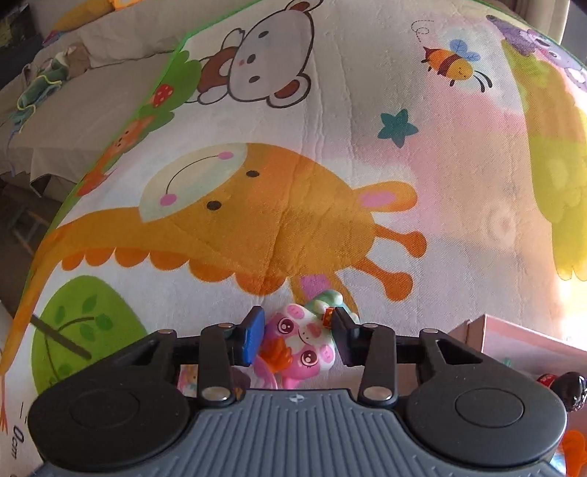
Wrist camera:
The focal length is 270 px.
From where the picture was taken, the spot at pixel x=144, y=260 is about 0.22 meters away.
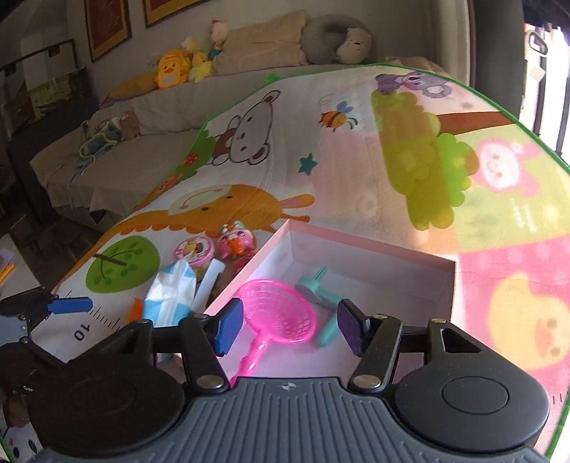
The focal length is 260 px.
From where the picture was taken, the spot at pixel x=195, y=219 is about 0.46 meters away.
